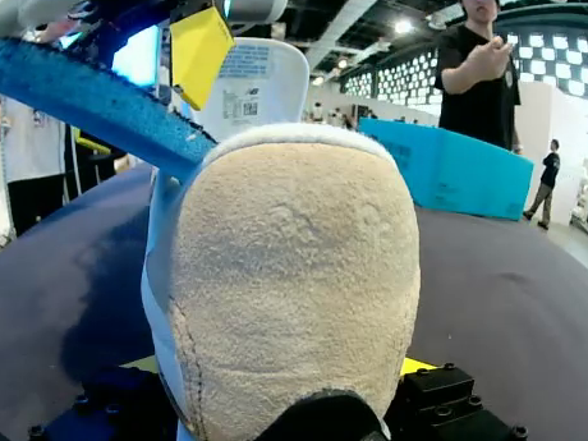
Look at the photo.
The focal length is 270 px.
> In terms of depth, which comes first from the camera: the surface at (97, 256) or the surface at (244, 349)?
The surface at (244, 349)
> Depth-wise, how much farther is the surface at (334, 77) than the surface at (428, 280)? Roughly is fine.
549 cm
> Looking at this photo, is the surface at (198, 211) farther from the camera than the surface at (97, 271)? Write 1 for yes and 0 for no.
0
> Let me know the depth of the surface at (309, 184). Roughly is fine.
5 cm
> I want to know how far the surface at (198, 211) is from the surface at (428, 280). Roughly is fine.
23 cm
